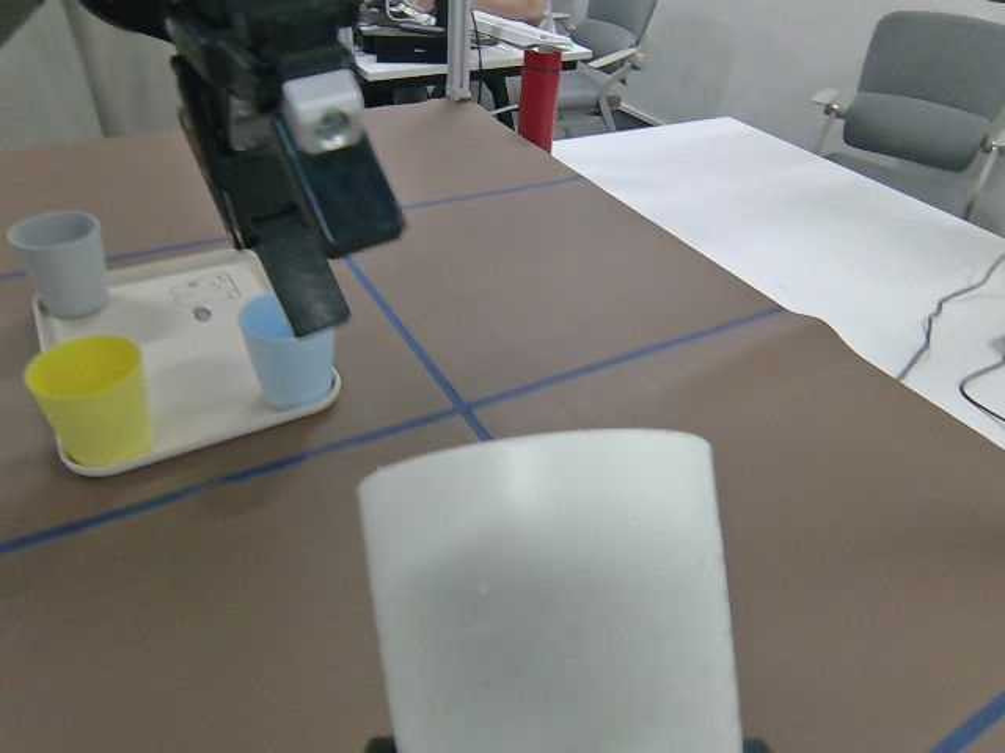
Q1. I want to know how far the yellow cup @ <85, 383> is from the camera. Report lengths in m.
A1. 0.553

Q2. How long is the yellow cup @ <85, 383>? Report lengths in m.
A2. 0.096

